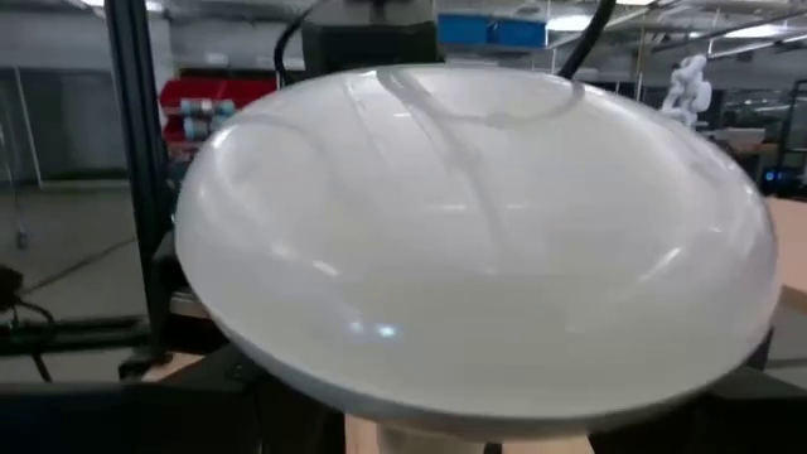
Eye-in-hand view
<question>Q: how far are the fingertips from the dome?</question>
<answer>53 mm</answer>
